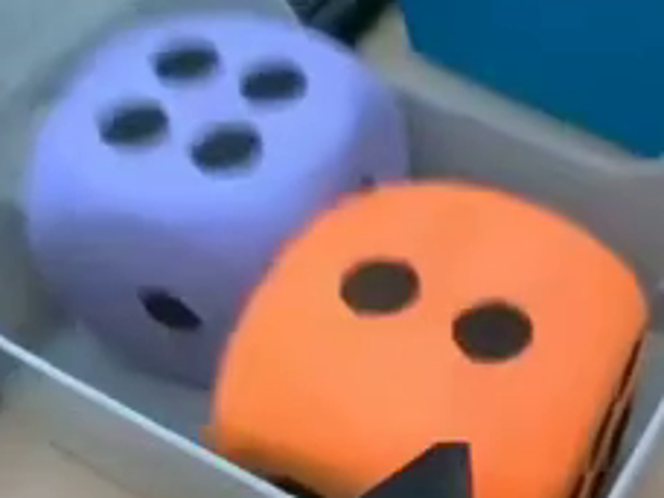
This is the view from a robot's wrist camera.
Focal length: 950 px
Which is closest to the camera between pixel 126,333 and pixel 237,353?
Pixel 237,353.

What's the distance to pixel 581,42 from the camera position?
0.330 m.

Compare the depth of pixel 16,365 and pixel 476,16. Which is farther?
Pixel 476,16.

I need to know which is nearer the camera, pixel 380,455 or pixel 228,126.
Pixel 380,455.

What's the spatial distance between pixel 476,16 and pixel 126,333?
0.172 m.

